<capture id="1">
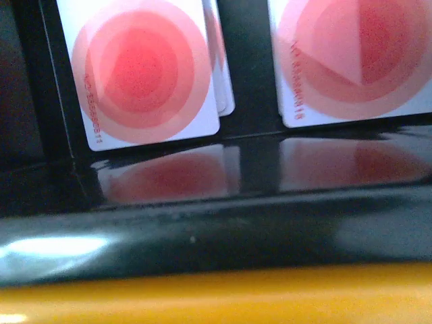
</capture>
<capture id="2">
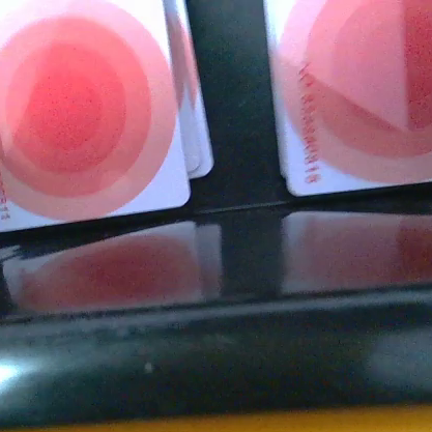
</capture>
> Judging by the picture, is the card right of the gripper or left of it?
Left
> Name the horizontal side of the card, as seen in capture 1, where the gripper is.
Right
